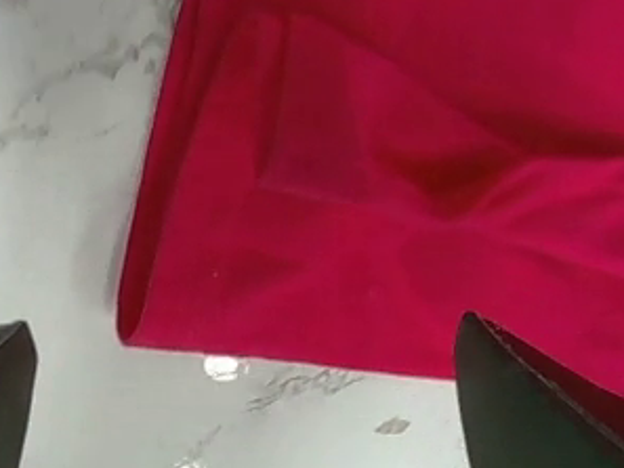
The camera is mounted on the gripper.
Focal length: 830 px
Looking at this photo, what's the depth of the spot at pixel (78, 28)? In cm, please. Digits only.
19.5

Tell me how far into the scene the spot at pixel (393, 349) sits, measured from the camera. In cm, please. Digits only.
25.3

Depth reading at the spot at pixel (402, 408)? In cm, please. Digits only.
26.8

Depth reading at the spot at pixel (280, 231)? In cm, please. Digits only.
22.7

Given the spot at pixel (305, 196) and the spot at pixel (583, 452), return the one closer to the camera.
spot at pixel (583, 452)

